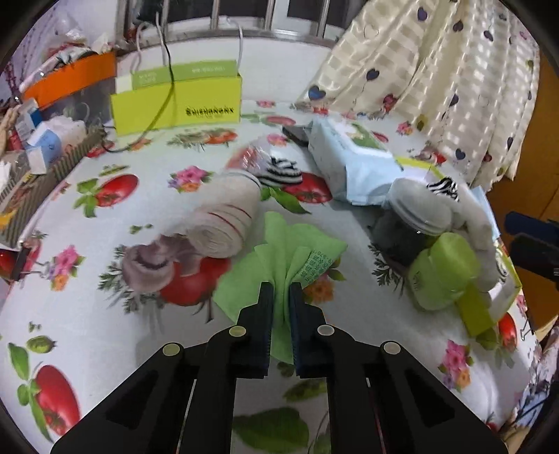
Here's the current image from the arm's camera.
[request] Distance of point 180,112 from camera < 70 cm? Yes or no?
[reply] yes
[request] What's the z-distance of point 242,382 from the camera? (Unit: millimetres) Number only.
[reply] 109
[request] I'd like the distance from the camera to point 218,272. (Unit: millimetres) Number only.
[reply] 161
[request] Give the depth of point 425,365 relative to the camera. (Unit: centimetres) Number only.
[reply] 12.1
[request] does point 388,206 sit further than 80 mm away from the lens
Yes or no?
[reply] yes
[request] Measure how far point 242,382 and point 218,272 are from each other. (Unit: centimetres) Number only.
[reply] 8.5
